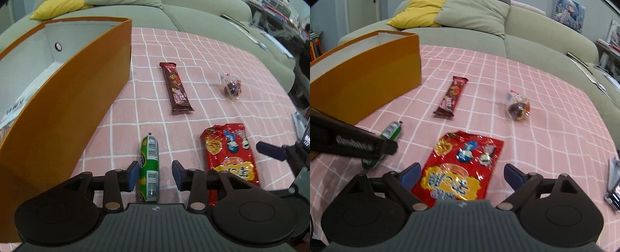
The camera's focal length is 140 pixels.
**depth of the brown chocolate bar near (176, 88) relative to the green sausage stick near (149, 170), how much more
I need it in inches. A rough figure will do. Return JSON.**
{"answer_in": 4}

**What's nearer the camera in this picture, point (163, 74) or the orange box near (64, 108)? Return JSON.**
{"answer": "orange box near (64, 108)"}

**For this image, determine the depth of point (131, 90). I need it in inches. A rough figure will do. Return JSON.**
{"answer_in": 9}

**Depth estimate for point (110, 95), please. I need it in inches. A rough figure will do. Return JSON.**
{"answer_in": 8}

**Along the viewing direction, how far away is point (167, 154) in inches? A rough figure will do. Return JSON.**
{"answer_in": 7}

